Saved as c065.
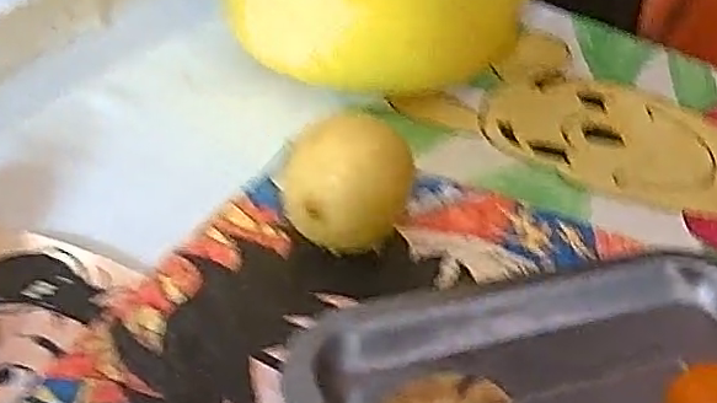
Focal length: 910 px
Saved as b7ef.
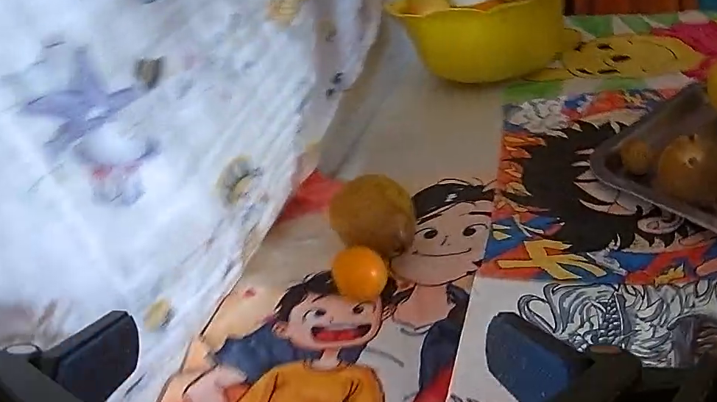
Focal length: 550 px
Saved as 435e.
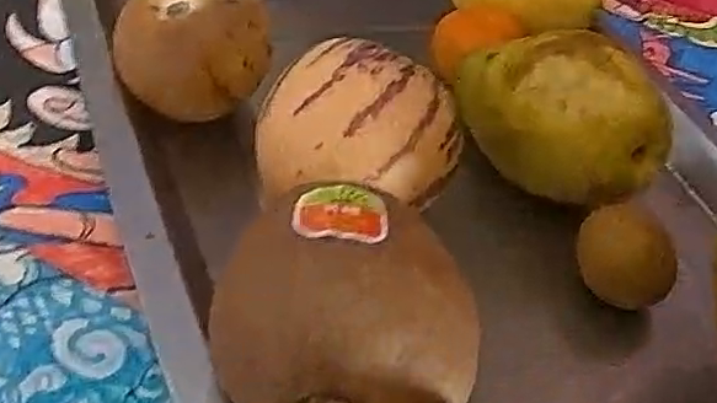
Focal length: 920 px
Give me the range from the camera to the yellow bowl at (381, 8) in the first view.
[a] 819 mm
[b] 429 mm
[b] 429 mm
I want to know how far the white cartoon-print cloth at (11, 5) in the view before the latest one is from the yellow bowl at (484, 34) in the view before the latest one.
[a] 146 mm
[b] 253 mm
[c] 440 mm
[c] 440 mm
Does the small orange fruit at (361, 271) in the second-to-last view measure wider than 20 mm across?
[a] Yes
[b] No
[a] Yes
